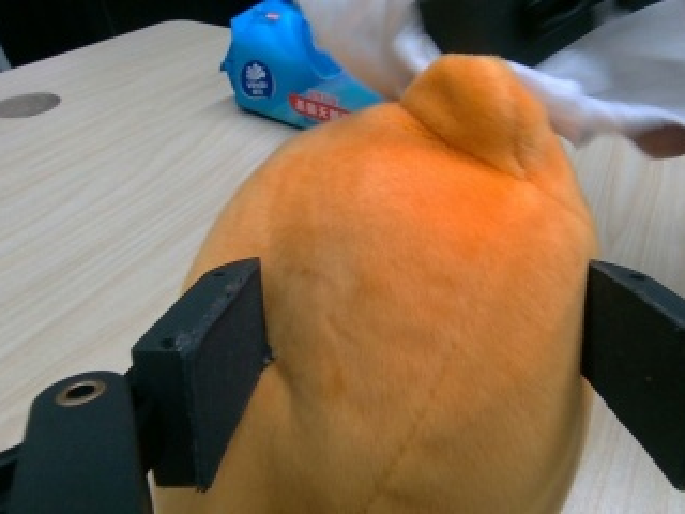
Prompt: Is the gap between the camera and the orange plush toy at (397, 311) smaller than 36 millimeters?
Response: No

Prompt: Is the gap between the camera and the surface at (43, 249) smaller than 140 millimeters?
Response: No

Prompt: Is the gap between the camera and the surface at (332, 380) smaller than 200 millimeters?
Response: Yes

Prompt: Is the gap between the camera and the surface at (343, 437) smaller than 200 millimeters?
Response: Yes

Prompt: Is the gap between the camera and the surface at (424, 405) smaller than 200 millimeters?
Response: Yes

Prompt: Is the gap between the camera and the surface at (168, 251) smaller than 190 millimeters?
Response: No

